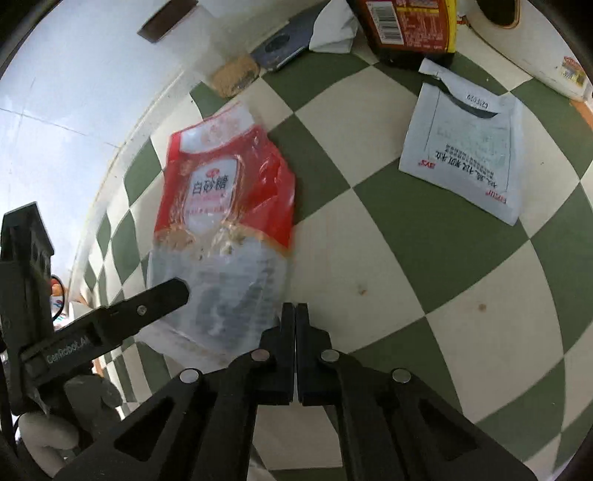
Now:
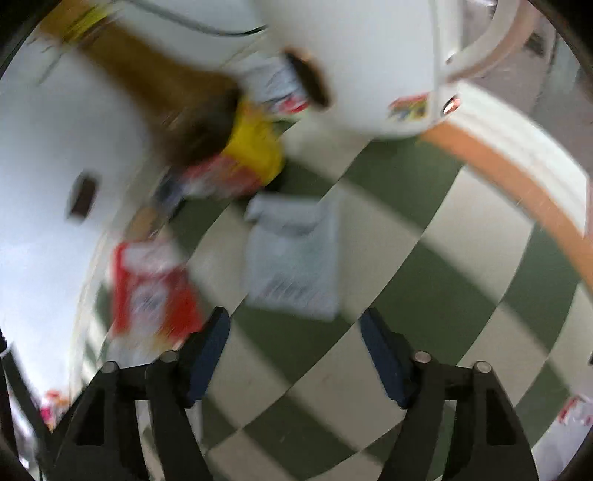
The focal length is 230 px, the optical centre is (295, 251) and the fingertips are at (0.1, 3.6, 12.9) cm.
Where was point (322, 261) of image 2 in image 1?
[505, 153]
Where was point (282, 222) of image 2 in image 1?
[459, 94]
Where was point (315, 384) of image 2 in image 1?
[467, 313]
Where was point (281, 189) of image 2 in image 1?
[451, 69]
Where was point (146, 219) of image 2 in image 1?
[238, 70]
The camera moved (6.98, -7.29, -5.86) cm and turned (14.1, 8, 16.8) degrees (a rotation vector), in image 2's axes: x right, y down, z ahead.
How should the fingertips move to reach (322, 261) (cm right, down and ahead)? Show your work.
In image 1: (505, 153)
Lens distortion: too large to triangulate
Depth by eye ≈ 16.9 cm
Right of the camera = (x − centre x) × depth ÷ focal length = (322 − 295) × 16.9 ÷ 230 = 2.0 cm
Down from the camera = (y − centre y) × depth ÷ focal length = (261 − 251) × 16.9 ÷ 230 = 0.7 cm
Offset = (right, down, depth) − fingertips = (2.0, 0.7, 16.9) − (0.1, 3.6, 12.9) = (1.9, -2.9, 4.0) cm
Is that point where the fingertips would close? no
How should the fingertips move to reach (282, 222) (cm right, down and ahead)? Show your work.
In image 1: (459, 94)
Lens distortion: too large to triangulate
Depth by eye ≈ 18.8 cm
Right of the camera = (x − centre x) × depth ÷ focal length = (282 − 295) × 18.8 ÷ 230 = -1.1 cm
Down from the camera = (y − centre y) × depth ÷ focal length = (222 − 251) × 18.8 ÷ 230 = -2.4 cm
Offset = (right, down, depth) − fingertips = (-1.1, -2.4, 18.8) − (0.1, 3.6, 12.9) = (-1.2, -6.0, 5.9) cm
Is that point where the fingertips would close? no
